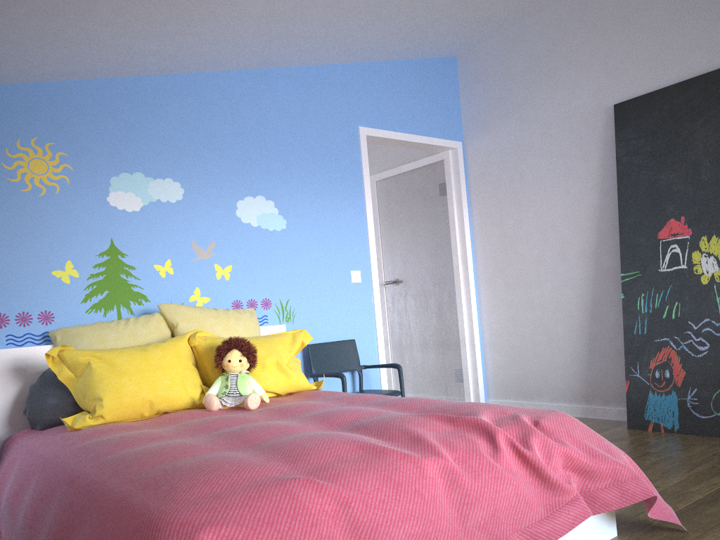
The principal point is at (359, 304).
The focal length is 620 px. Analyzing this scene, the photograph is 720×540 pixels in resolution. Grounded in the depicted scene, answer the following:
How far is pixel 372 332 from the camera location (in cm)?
426

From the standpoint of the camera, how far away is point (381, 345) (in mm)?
4289

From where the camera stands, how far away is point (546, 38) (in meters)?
4.32

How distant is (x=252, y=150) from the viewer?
379 centimetres

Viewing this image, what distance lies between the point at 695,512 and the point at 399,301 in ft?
11.1

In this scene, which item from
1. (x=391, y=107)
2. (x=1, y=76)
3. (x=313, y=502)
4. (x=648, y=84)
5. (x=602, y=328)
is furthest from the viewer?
(x=391, y=107)

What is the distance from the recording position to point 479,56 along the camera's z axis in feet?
15.7

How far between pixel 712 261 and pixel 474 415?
2176mm

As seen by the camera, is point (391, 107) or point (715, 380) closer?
point (715, 380)

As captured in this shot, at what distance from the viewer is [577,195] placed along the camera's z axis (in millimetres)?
4203

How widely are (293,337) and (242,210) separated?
0.97 metres

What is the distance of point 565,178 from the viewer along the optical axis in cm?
427

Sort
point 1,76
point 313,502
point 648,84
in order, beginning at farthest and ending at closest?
point 648,84 > point 1,76 > point 313,502

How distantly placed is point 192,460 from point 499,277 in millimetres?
3481

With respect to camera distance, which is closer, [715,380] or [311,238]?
[715,380]

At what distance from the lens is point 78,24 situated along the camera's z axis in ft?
8.40

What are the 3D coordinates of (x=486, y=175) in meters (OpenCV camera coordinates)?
(0.98, -0.99, 4.81)

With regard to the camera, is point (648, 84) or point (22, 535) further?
point (648, 84)

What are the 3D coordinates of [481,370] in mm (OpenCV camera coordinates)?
(953, 518, 4893)

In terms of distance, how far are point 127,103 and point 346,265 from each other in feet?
5.39

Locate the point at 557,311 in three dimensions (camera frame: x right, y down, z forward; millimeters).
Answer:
(1386, 53, 4375)

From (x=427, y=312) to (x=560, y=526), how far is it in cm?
351

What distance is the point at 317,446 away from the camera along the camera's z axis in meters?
1.74
